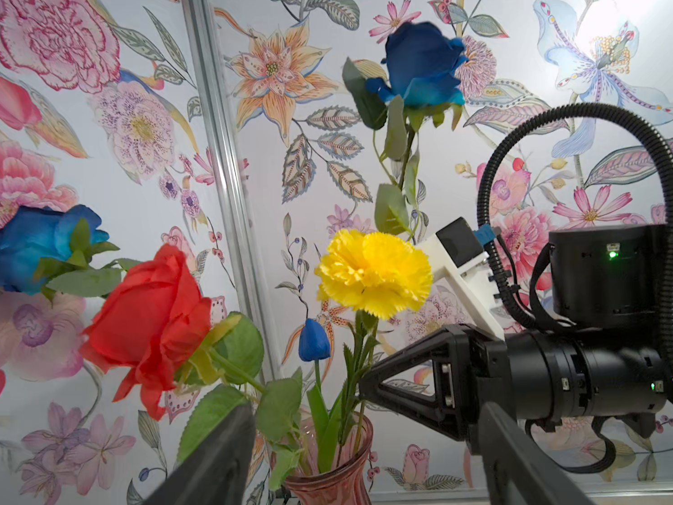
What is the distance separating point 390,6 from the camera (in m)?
0.509

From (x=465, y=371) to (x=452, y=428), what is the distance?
0.039 m

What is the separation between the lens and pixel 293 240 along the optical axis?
1.916 feet

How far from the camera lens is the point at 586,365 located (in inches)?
7.34

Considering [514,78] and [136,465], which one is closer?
[136,465]

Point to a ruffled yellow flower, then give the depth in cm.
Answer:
(374, 272), 18.0 cm

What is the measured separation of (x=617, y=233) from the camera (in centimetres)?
17.7

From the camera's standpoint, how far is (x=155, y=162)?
1.541 ft

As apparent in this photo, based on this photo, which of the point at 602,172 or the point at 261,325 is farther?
the point at 261,325

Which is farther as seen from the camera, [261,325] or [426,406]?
[261,325]

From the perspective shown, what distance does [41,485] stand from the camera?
0.290 metres

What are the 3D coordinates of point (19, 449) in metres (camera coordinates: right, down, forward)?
(-0.260, 0.153, 0.282)

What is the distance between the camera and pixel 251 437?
0.097m

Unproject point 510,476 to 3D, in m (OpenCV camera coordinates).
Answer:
(0.044, 0.053, 0.073)

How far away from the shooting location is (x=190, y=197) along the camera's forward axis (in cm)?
52.2

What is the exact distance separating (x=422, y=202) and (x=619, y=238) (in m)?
0.345

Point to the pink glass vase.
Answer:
(337, 488)

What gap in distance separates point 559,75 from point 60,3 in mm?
669

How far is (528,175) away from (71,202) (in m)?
0.605
